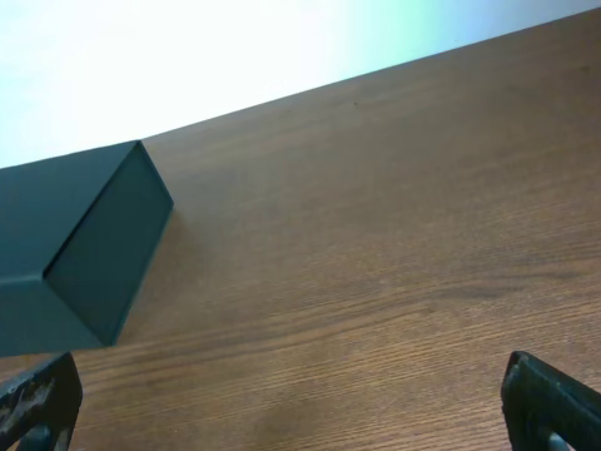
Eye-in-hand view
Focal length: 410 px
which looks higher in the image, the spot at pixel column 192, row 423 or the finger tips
The finger tips.
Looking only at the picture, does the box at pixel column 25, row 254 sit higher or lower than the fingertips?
Higher.
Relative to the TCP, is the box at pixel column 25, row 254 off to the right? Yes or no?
No.
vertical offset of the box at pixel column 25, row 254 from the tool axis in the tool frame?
2.5 inches down.
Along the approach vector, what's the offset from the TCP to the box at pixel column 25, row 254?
~6.8 inches.
